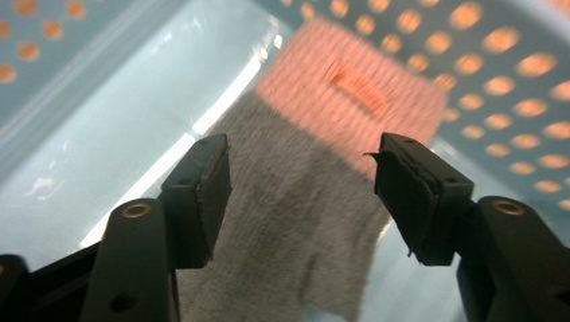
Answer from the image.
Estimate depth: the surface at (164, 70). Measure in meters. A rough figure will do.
0.17

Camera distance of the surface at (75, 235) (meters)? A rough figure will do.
0.15

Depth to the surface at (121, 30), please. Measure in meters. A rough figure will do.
0.17

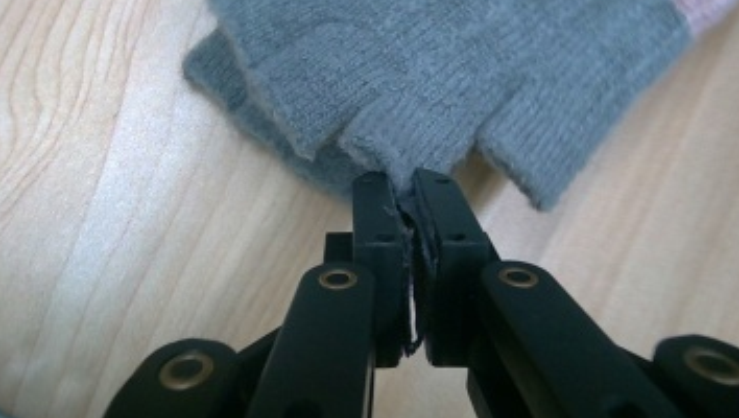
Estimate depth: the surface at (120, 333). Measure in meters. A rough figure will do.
0.13

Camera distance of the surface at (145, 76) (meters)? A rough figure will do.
0.14

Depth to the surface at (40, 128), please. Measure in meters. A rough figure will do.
0.14

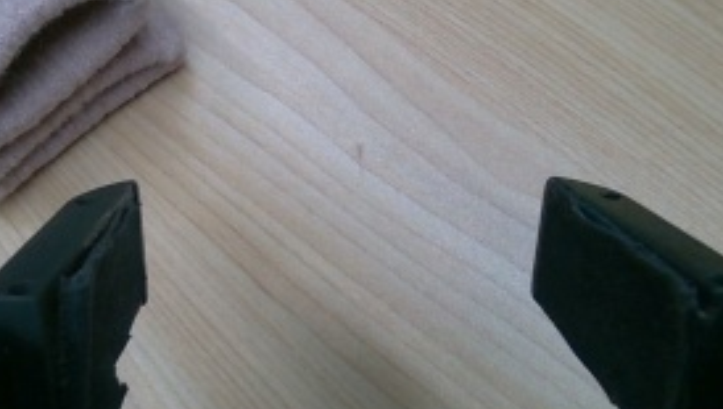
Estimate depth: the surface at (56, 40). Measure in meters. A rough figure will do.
0.14

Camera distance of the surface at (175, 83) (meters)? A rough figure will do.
0.17

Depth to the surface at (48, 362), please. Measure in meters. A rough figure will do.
0.06

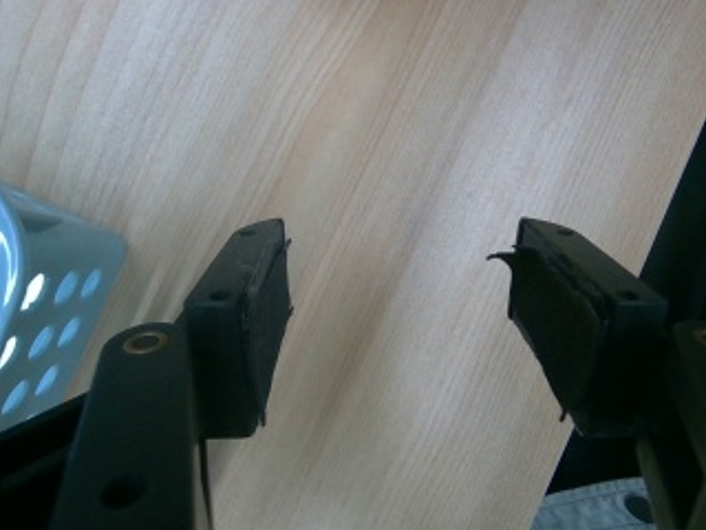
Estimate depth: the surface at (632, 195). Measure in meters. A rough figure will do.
0.18

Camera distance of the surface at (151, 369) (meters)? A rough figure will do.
0.07

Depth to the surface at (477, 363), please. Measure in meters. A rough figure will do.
0.17

